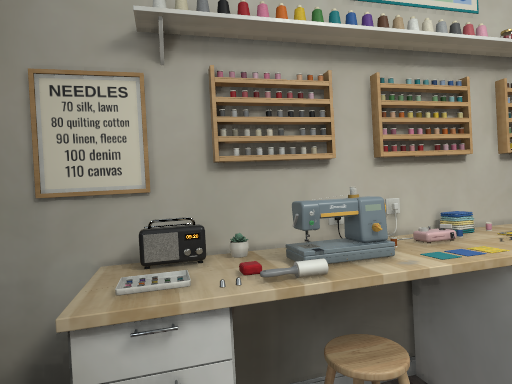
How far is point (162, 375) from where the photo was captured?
0.920 meters

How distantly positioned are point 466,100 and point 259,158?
1.258 m

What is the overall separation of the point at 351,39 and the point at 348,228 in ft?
3.113

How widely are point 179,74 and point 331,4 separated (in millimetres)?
868

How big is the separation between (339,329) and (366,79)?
1.301 metres

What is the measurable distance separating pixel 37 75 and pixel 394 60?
1.705 m

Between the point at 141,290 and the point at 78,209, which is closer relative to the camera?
the point at 141,290

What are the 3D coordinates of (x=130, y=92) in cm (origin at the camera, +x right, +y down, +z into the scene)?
(-54.0, -42.8, 144.8)

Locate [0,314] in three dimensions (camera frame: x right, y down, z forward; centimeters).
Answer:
(-100.4, 48.1, 132.3)

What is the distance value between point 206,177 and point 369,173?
854 millimetres

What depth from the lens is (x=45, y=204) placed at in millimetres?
1367

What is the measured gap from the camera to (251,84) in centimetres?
155.4

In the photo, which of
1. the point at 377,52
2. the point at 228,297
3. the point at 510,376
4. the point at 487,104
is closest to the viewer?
the point at 228,297

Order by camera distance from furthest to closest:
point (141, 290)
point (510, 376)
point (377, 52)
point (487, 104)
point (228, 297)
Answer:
point (487, 104)
point (377, 52)
point (510, 376)
point (141, 290)
point (228, 297)

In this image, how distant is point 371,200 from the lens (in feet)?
4.305

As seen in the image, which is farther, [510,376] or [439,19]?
[439,19]

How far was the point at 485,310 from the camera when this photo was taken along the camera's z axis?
1397 millimetres

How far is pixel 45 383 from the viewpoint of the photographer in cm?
136.3

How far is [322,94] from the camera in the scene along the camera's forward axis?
1699 millimetres

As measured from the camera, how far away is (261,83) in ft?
5.088

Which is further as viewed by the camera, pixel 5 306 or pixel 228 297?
pixel 5 306

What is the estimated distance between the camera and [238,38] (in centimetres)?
158.3

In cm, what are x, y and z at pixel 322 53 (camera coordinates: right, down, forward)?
(33.6, -69.9, 170.0)
